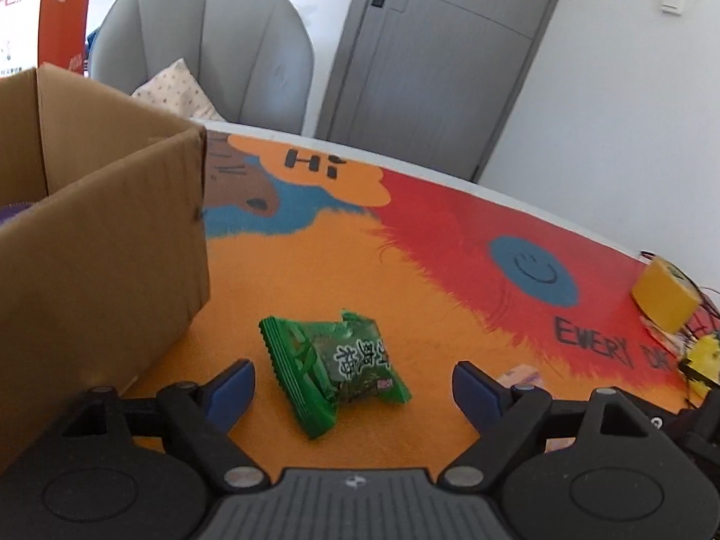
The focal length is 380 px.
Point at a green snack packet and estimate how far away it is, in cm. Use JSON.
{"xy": [326, 364], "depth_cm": 14.2}
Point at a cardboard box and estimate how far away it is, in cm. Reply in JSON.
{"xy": [70, 298], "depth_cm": 7.8}
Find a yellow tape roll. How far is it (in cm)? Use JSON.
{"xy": [665, 295], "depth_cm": 28.8}
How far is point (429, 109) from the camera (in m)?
1.66
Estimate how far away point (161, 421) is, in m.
0.08
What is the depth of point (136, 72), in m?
0.56
